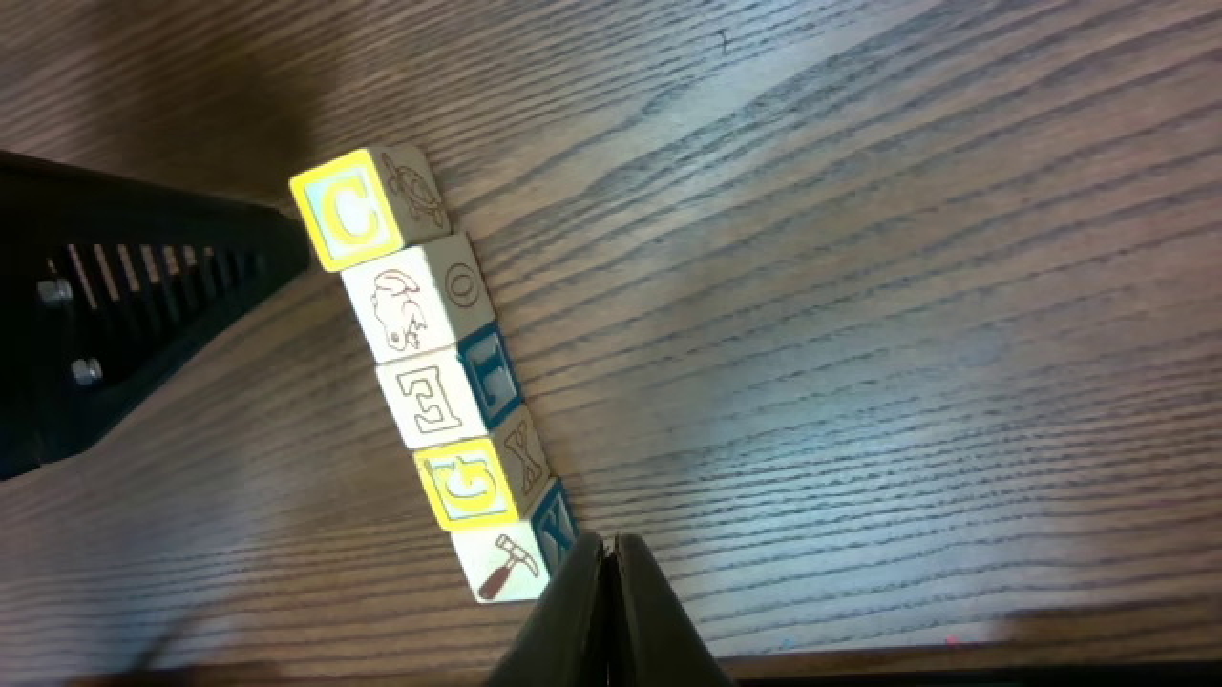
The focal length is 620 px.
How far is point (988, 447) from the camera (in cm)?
18.3
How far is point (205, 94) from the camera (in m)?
0.214
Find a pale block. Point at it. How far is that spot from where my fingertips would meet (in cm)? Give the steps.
Where the fingertips would meet: pixel (604, 568), depth ≈ 9.5 cm
Pale block: pixel (451, 394), depth ≈ 18.8 cm
Ahead = object depth - fingertip depth = 18.8 - 9.5 = 9.3 cm
Right of the fingertips ≈ -4.7 cm
Down from the fingertips ≈ -1.9 cm
Total distance = √(ahead² + right² + down²) = √(9.3² + (-4.7)² + (-1.9)²) = 10.6 cm
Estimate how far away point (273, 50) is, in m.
0.203
